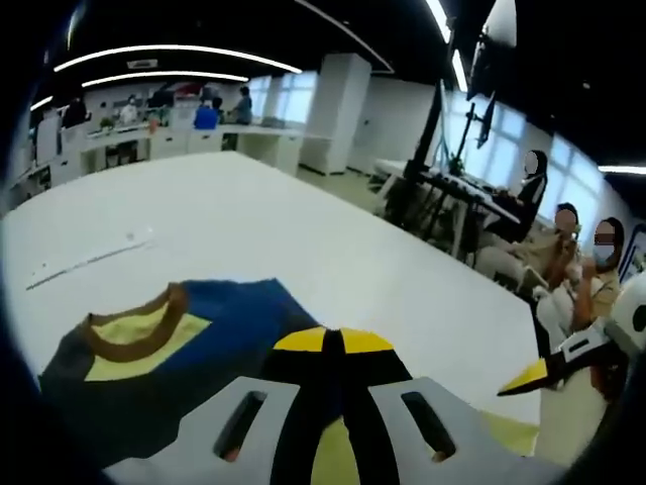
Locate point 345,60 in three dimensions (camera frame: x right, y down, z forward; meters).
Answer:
(0.268, -3.420, 3.071)

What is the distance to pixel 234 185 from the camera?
475 mm

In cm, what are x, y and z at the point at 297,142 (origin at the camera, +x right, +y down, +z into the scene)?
(-48.0, -132.6, 276.1)

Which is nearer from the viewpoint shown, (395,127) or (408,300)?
(408,300)

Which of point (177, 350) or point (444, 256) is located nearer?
point (177, 350)

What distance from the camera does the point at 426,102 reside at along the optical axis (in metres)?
3.473

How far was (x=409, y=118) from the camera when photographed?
375.6 centimetres

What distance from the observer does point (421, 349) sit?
19.4cm

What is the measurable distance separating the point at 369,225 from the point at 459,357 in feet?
1.029

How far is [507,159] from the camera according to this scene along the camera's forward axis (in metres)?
2.945

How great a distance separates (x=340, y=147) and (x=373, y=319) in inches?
166.05

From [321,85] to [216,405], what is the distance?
4.648 m

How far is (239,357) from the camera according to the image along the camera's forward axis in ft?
0.466

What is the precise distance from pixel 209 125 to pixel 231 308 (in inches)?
93.78

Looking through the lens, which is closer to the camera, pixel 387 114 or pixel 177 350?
pixel 177 350

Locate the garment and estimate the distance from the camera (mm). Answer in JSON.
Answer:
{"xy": [192, 354], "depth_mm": 128}

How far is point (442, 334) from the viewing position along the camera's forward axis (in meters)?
0.216

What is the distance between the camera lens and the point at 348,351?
0.263 feet
